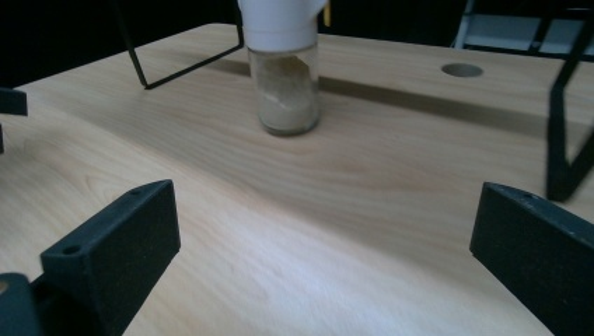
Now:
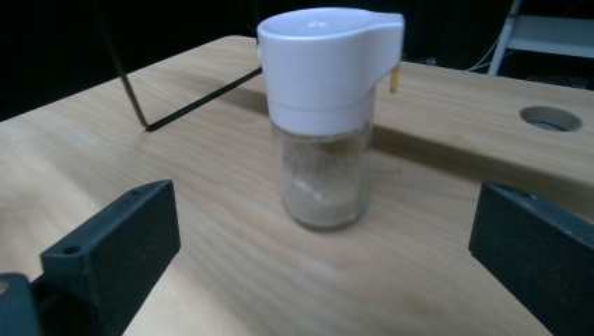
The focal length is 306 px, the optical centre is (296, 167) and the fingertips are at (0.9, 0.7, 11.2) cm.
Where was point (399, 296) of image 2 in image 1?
[338, 164]
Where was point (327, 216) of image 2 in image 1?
[289, 120]
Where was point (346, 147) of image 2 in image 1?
[301, 65]
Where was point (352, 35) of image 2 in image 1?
out of view
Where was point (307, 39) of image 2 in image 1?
out of view
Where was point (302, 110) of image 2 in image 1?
[267, 33]
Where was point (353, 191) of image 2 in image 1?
[307, 101]
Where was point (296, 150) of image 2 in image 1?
[265, 67]
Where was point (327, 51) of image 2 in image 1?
out of view
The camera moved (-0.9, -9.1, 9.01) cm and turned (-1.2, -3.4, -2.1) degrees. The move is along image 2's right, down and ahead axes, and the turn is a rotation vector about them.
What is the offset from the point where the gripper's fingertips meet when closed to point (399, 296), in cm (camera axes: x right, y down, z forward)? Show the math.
Match in image 1: (338, 164)
Lens distortion: small
Corrected for the turn = (338, 164) rotated by (1.2, 3.4, 2.1) degrees = (357, 159)
Disparity in y = 159 − 296 = -137 px
Pixels from centre = 159 − 167 = -8 px
Depth = (focal length × move down − pixels from centre × move ahead) ÷ disparity = (306 × (-9.1) − (-8) × 9.01) ÷ (-137) = (-2784.6 − (-72.08)) ÷ (-137) = -2712.52 ÷ (-137) = 19.8 cm
Right of the camera = (x − centre x) × depth ÷ focal length = (399 − 296) × 19.8 ÷ 306 = 6.7 cm
Down from the camera = (y − centre y) × depth ÷ focal length = (296 − 167) × 19.8 ÷ 306 = 8.3 cm
From the fingertips = (right, down, depth) − fingertips = (6.7, 8.3, 19.8) − (0.9, 0.7, 11.2) = (5.8, 7.6, 8.6) cm
If I closed now, would that point be between the fingertips? no
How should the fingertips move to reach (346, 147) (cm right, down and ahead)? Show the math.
Match in image 1: (301, 65)
Lens distortion: small
Corrected for the turn = (301, 65) rotated by (1.2, 3.4, 2.1) degrees = (323, 58)
Disparity in y = 58 − 147 = -89 px
Pixels from centre = 58 − 167 = -109 px
Depth = (focal length × move down − pixels from centre × move ahead) ÷ disparity = (306 × (-9.1) − (-109) × 9.01) ÷ (-89) = (-2784.6 − (-982.09)) ÷ (-89) = -1802.51 ÷ (-89) = 20.3 cm
Right of the camera = (x − centre x) × depth ÷ focal length = (346 − 296) × 20.3 ÷ 306 = 3.3 cm
Down from the camera = (y − centre y) × depth ÷ focal length = (147 − 167) × 20.3 ÷ 306 = -1.3 cm
From the fingertips = (right, down, depth) − fingertips = (3.3, -1.3, 20.3) − (0.9, 0.7, 11.2) = (2.4, -2.0, 9.1) cm
If I closed now, would that point be between the fingertips? no
